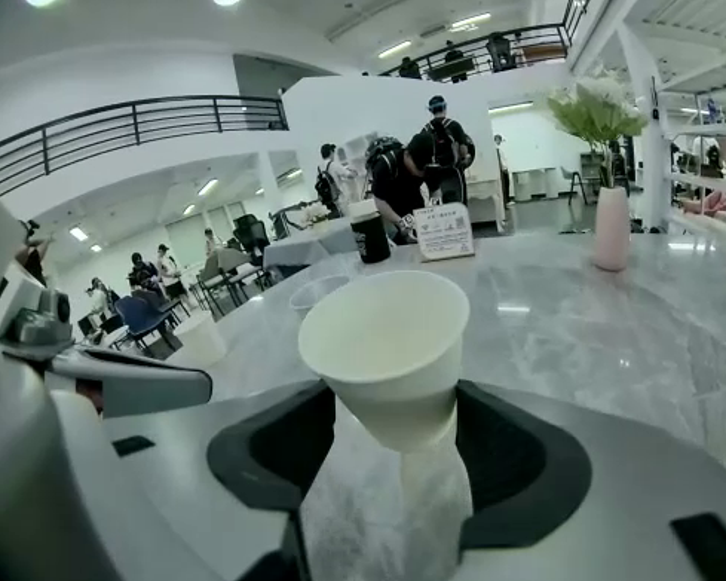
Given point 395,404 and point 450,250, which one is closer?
point 395,404

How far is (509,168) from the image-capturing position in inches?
144.32

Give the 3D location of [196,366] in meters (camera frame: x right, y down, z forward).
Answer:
(-0.281, 0.128, 0.334)

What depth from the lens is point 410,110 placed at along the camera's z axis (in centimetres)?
274.9

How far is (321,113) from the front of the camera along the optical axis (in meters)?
3.42

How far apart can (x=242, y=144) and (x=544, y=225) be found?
17.092 ft

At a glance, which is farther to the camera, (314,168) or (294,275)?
(314,168)

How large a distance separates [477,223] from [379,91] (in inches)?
104.48

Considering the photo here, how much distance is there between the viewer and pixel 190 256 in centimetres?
434.7

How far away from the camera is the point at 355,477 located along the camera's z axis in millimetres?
142

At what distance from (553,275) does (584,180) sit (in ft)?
15.77

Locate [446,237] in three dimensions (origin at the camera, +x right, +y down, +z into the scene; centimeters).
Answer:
(17.5, -11.3, 44.4)

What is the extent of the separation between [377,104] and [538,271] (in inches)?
154.97

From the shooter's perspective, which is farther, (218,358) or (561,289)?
(218,358)

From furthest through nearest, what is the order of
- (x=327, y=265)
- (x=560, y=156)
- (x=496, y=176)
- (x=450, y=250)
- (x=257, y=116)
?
(x=257, y=116), (x=560, y=156), (x=496, y=176), (x=327, y=265), (x=450, y=250)

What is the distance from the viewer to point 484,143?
98.57 inches

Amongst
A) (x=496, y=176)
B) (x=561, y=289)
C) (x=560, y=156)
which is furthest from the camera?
(x=560, y=156)

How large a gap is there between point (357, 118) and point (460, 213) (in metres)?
3.87

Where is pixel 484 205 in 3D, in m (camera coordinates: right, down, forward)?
(1.679, -1.178, 2.698)

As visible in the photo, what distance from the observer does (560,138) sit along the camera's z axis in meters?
2.76

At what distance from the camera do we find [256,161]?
3867 mm

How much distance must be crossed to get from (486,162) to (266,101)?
4459 millimetres

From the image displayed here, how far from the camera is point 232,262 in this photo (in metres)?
2.73
